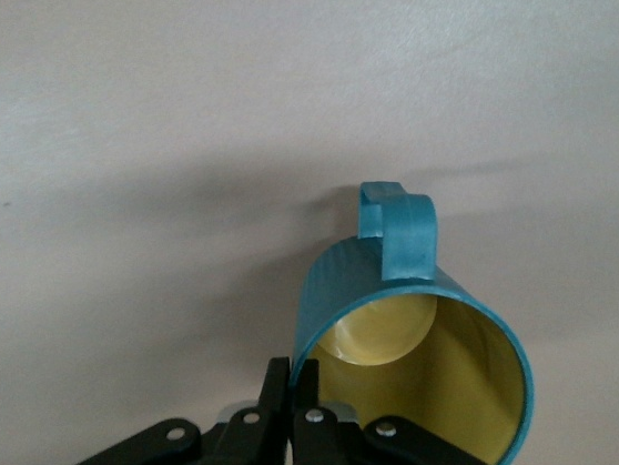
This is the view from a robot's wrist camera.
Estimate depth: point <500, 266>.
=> approx. 9.4 inches
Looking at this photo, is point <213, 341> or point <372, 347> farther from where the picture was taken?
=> point <213, 341>
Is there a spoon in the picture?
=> No, there is no spoon in view.
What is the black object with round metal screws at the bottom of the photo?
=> It is a robot gripper.
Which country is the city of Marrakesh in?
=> Morocco
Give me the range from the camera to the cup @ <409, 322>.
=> approx. 8.4 inches
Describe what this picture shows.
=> A black gripper is at the rim of a blue cup with a yellow inside, which is lying on its side on a plain pale surface.
